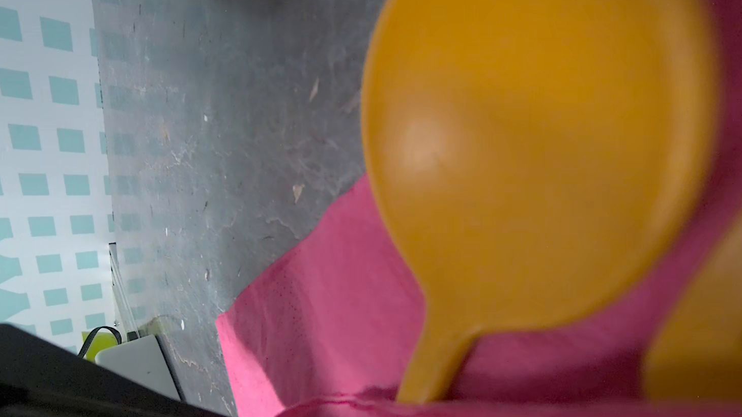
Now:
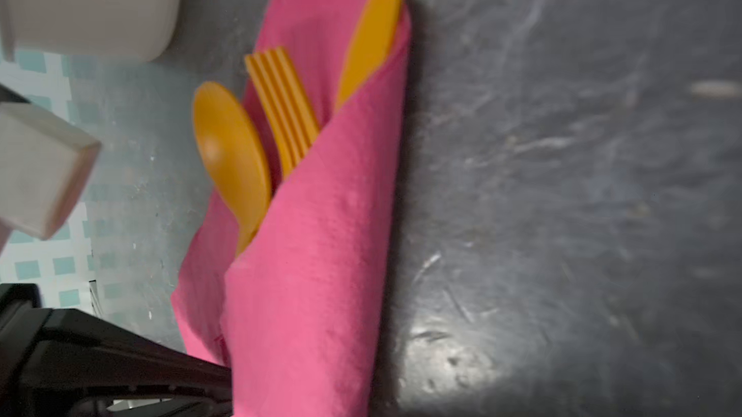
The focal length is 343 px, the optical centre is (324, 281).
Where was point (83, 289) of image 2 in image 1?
[102, 252]
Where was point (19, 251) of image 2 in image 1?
[32, 205]
